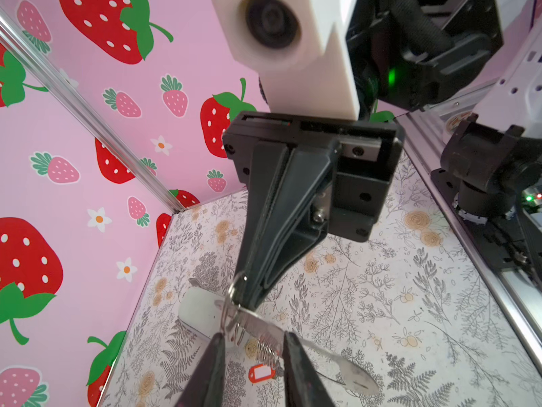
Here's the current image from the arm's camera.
teleop check: sideways distance from claw to the keys @ (258, 373)? Reply in plain English.
Measured sideways from the fingers, the position of the keys @ (258, 373) is 0.9 cm to the right.

Determine the axial distance between the fingertips and the keys @ (258, 373). Reply in plain English.
The forward offset of the keys @ (258, 373) from the gripper's fingertips along the gripper's axis is 16.3 cm.

